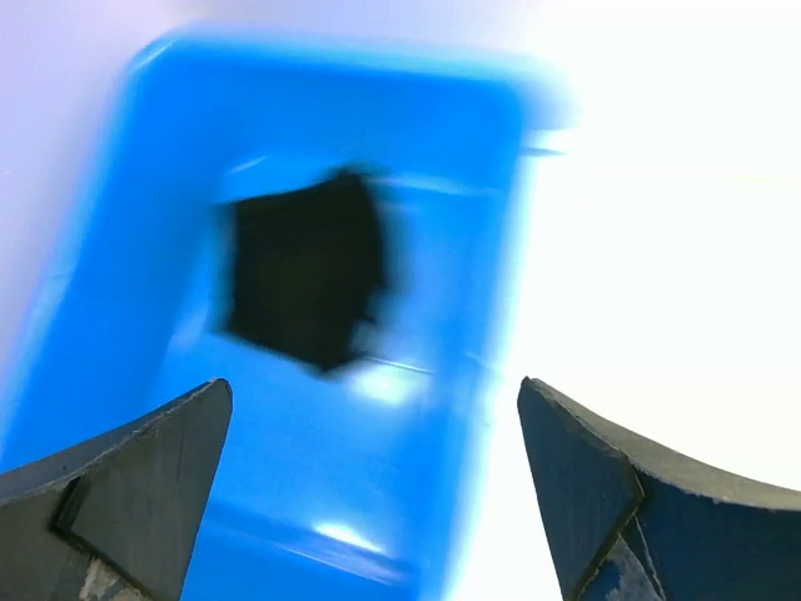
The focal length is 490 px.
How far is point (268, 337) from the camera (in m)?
0.42
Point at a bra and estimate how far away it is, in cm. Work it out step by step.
Pixel: (307, 268)
Edges: (303, 363), (315, 182)
Span in pixels = sqrt((315 - 303)**2 + (363 - 182)**2) = 181 px
True span ~ 16.2 cm
Distance from the camera = focal length * true span / span in pixels = 490 * 16.2 / 181 = 43.9 cm
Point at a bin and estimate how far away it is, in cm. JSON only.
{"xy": [139, 288], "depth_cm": 38.0}
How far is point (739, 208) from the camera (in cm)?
39.3
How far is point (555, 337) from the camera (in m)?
0.39
